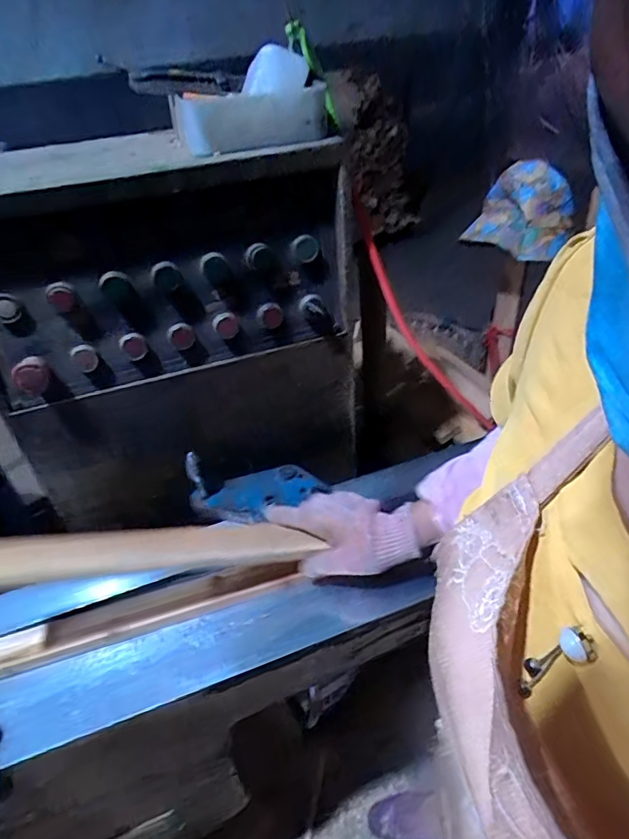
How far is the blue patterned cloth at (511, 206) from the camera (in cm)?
104.4
